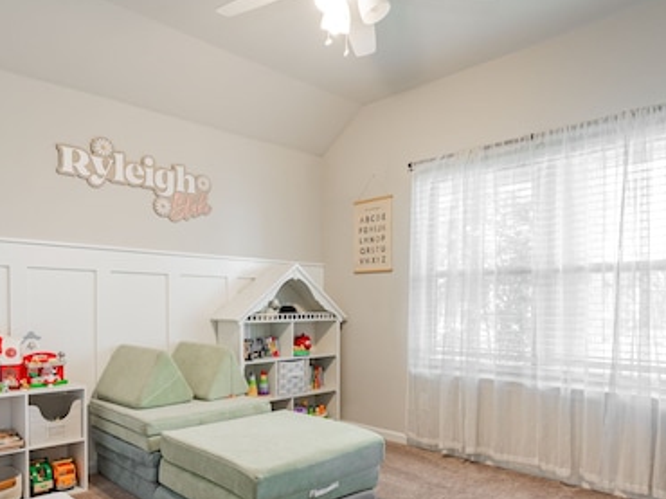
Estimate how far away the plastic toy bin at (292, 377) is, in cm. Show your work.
Opposite edges: (292, 359), (292, 395)
Physical span ~ 29.4 cm
Span in the image = 395 - 359 = 36 px
Focal length ~ 510 px
Distance = focal length * physical span / span in the image = 510 * 29.4 / 36 = 416.5 cm
